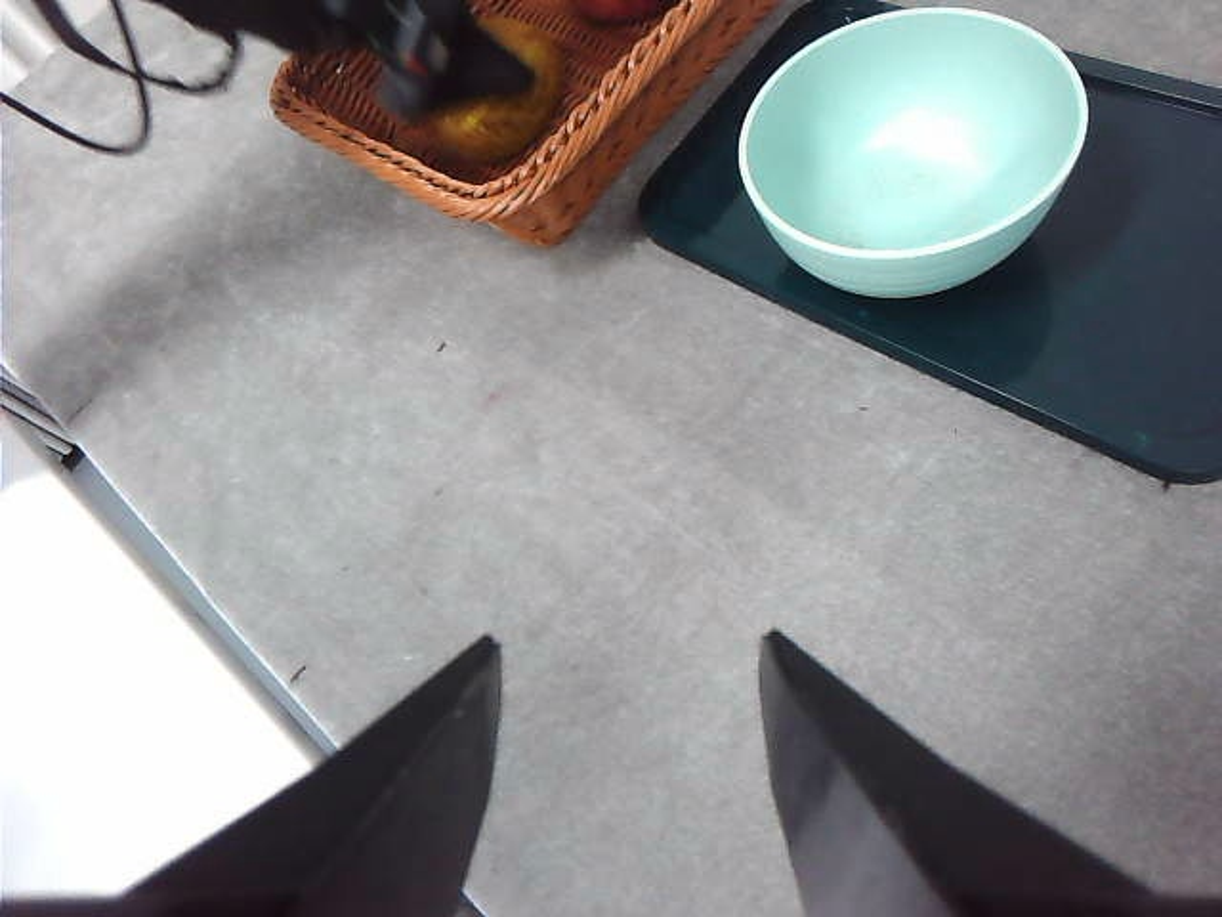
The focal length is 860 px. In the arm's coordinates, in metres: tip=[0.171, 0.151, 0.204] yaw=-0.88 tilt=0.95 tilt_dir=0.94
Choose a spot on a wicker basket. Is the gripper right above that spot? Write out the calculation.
Wicker basket: at (631, 75)
Going straight down, the gripper lands at: (809, 836)
Error right in the picture ≈ -0.035 m
Error up in the picture ≈ 0.286 m
Picture right, in the arm's axes = (cos(yaw), sin(yaw)) = (cos(-0.88), sin(-0.88)) = (0.637, -0.771)
Picture up, in the arm's axes = (-sin(yaw), cos(yaw)) = (0.771, 0.637)
Move = error right × picture right + error up × picture up = -0.035 × (0.637, -0.771) + 0.286 × (0.771, 0.637) = (0.198, 0.209) m
Target = tip + move = (0.171, 0.151) + (0.198, 0.209) = (0.369, 0.360) m
Length of the move = √(0.198² + 0.209²) = 0.288 m
Lined up (within 0.02 m)? 0.288 ≥ 0.02, so no
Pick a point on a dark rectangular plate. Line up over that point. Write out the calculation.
Dark rectangular plate: at (1089, 333)
Going straight down, the gripper lands at: (809, 836)
Error right in the picture ≈ 0.119 m
Error up in the picture ≈ 0.166 m
Picture right, in the arm's axes = (cos(yaw), sin(yaw)) = (cos(-0.88), sin(-0.88)) = (0.637, -0.771)
Picture up, in the arm's axes = (-sin(yaw), cos(yaw)) = (0.771, 0.637)
Move = error right × picture right + error up × picture up = 0.119 × (0.637, -0.771) + 0.166 × (0.771, 0.637) = (0.204, 0.014) m
Target = tip + move = (0.171, 0.151) + (0.204, 0.014) = (0.375, 0.165) m
Length of the move = √(0.204² + 0.014²) = 0.204 m
Lined up to begin with (within 0.02 m)? 0.204 ≥ 0.02, so no
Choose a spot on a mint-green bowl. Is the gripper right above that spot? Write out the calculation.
Mint-green bowl: at (913, 142)
Going straight down, the gripper lands at: (809, 836)
Error right in the picture ≈ 0.073 m
Error up in the picture ≈ 0.266 m
Picture right, in the arm's axes = (cos(yaw), sin(yaw)) = (cos(-0.88), sin(-0.88)) = (0.637, -0.771)
Picture up, in the arm's axes = (-sin(yaw), cos(yaw)) = (0.771, 0.637)
Move = error right × picture right + error up × picture up = 0.073 × (0.637, -0.771) + 0.266 × (0.771, 0.637) = (0.252, 0.113) m
Target = tip + move = (0.171, 0.151) + (0.252, 0.113) = (0.423, 0.264) m
Length of the move = √(0.252² + 0.113²) = 0.276 m
Lined up (within 0.02 m)? 0.276 ≥ 0.02, so no
